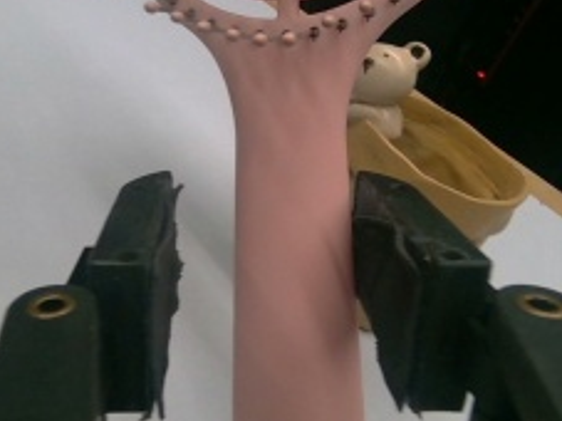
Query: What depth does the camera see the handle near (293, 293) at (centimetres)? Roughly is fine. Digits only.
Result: 9
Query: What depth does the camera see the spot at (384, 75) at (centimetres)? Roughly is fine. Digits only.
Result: 20
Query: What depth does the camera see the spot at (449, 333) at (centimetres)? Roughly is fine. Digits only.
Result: 8
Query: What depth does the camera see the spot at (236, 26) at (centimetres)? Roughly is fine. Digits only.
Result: 10
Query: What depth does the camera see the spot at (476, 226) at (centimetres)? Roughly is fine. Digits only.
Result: 20
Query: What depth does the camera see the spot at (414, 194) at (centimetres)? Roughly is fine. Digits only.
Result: 10
